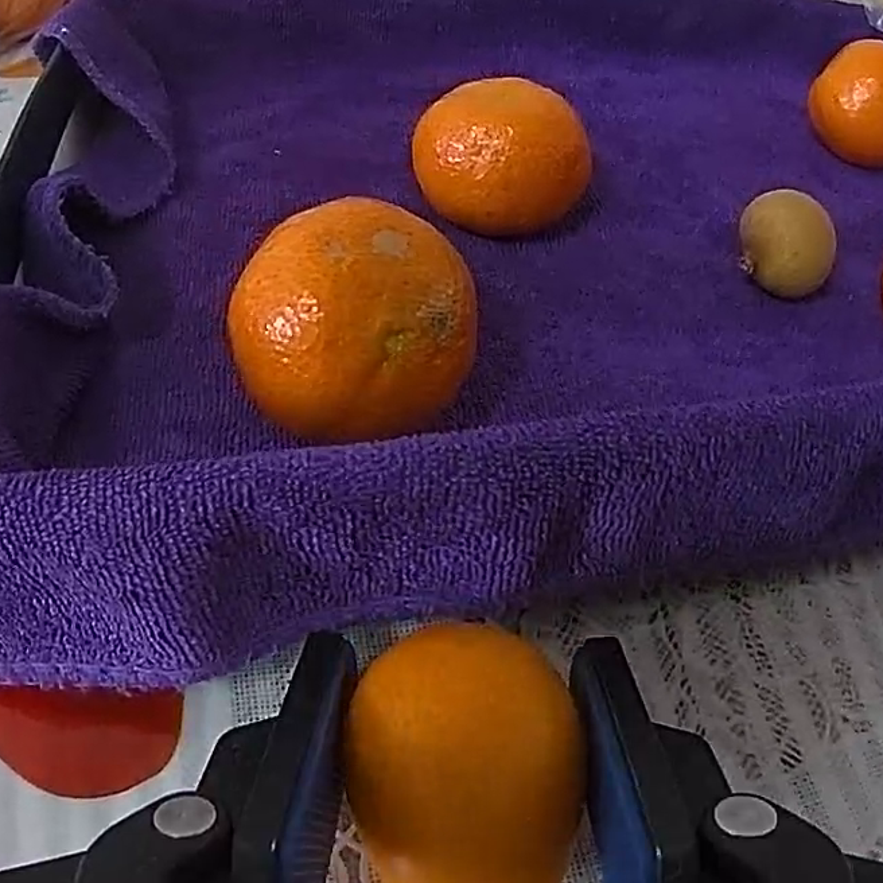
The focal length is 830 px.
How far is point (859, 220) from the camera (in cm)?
21.7
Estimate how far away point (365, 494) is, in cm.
10.6
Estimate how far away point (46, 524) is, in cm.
9.7
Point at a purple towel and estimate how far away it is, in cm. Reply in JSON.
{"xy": [67, 483], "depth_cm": 9.8}
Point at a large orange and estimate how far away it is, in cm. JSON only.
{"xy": [351, 314], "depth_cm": 12.3}
